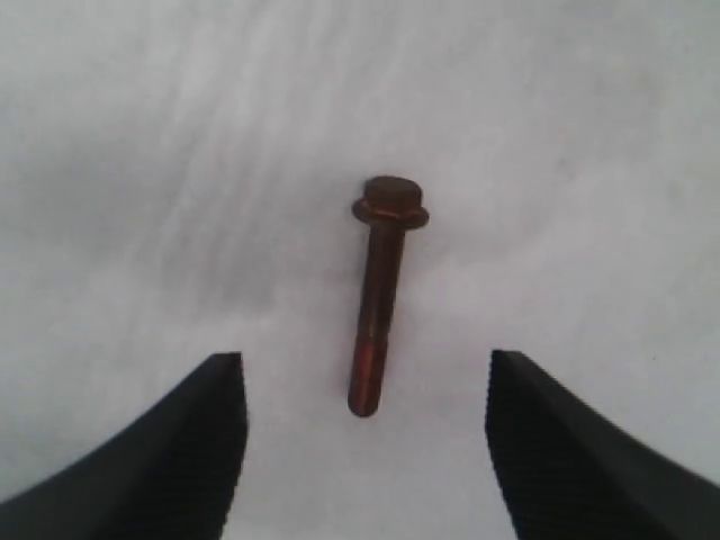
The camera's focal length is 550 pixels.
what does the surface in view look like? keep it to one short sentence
it's a plain, pale greyish-white surface.
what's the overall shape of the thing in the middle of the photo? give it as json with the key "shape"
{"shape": "long thin rod with a wider head at one end"}
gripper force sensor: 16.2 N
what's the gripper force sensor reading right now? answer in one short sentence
the gripper force sensor reads 16.2 N.
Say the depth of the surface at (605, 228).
About 17.6 centimetres.
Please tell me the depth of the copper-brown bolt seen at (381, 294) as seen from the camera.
Somewhere near 15.3 centimetres.
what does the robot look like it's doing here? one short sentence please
it looks like the gripper is lining up to pick up a bolt.
